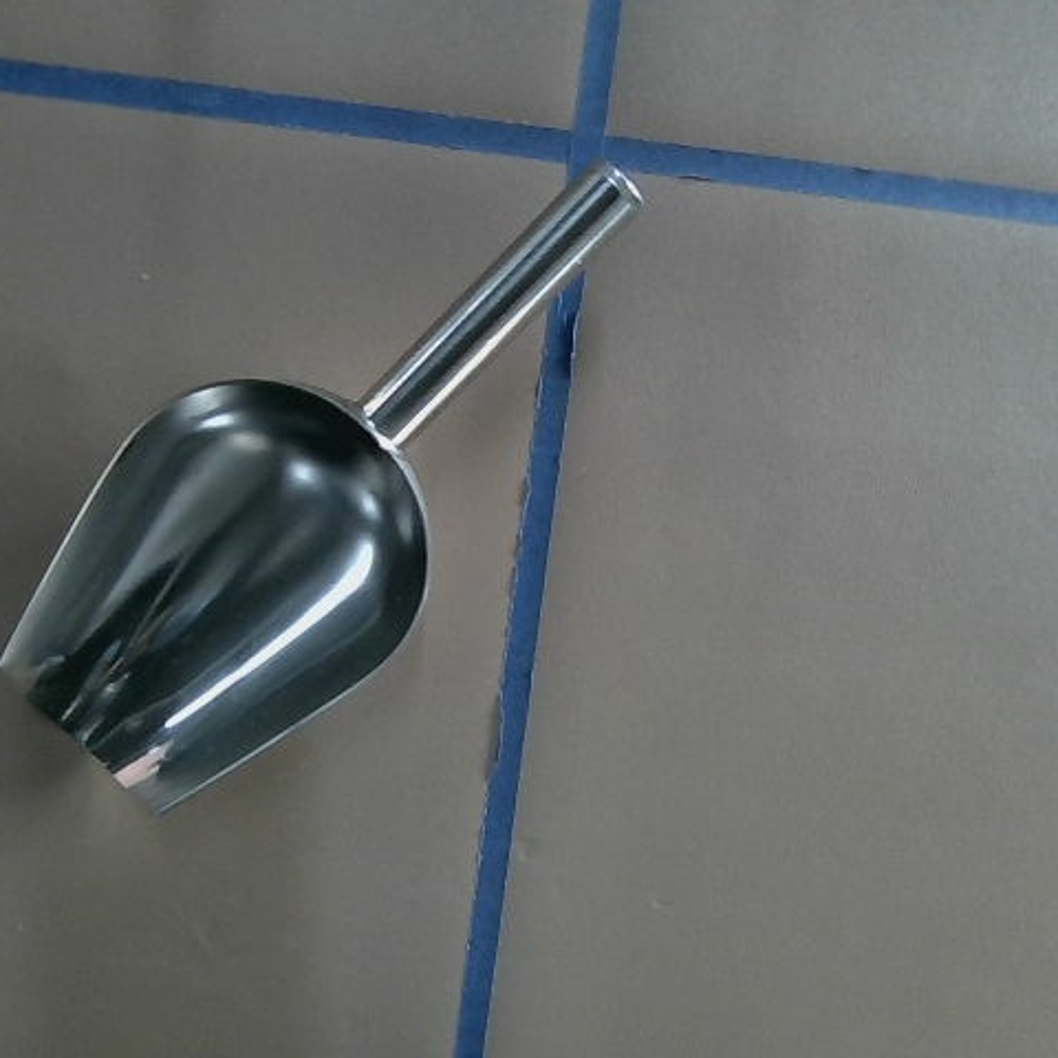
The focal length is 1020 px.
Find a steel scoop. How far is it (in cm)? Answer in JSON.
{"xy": [239, 571], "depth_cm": 30.0}
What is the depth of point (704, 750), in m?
0.341
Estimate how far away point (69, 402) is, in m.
0.326
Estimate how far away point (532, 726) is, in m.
0.339
